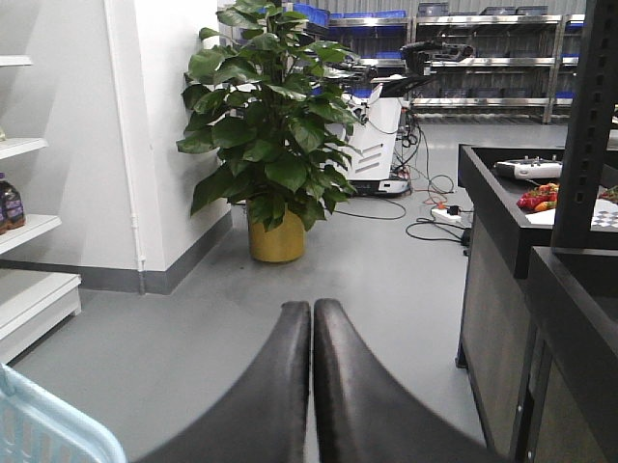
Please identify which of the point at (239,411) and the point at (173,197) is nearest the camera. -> The point at (239,411)
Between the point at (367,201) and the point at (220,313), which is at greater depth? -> The point at (367,201)
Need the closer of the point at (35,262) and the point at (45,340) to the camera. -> The point at (45,340)
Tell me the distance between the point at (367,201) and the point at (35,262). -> About 2.16 meters
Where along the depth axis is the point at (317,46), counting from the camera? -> About 2.16 meters
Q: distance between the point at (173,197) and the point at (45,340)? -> About 0.76 meters
